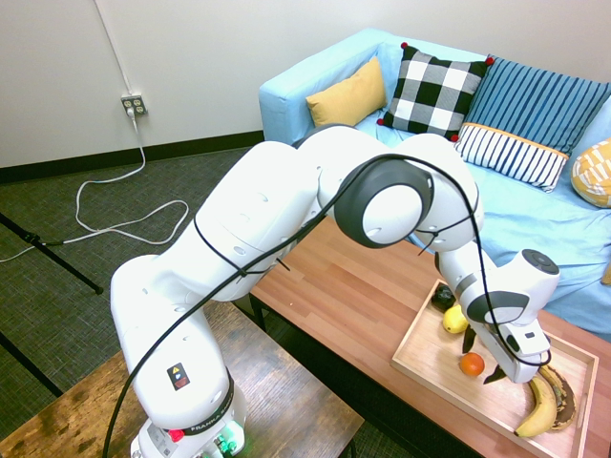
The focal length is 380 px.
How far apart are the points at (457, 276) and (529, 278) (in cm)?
11.6
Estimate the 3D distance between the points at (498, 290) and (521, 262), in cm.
6.9
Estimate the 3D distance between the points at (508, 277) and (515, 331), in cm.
13.4
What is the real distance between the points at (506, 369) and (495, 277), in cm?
23.5
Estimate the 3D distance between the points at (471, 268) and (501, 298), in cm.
7.5
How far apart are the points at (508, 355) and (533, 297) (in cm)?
15.6
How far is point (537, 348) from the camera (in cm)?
70.7
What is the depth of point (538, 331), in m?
0.728
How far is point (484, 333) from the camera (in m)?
0.829
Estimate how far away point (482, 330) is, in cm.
83.5
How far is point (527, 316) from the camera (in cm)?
71.3
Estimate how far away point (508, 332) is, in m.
0.730
